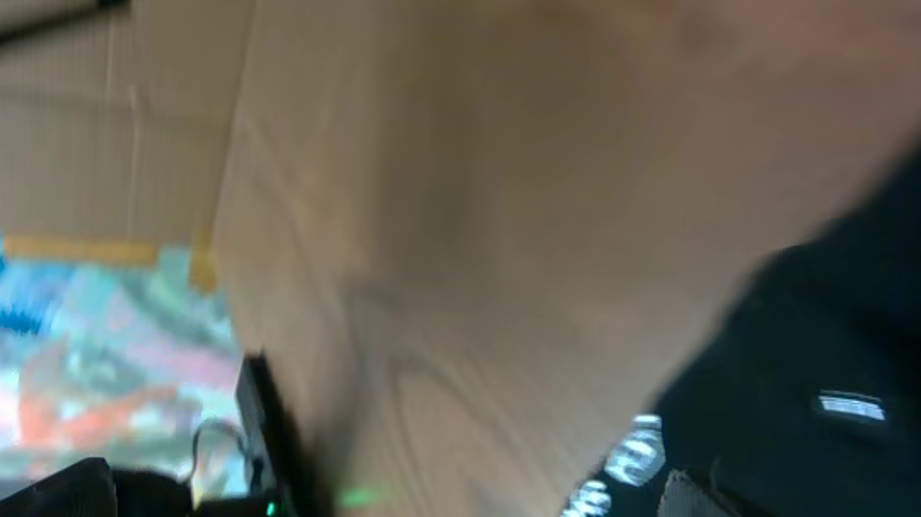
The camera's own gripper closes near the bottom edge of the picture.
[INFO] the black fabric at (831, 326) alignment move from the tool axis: 9.2 cm right / 2.0 cm up
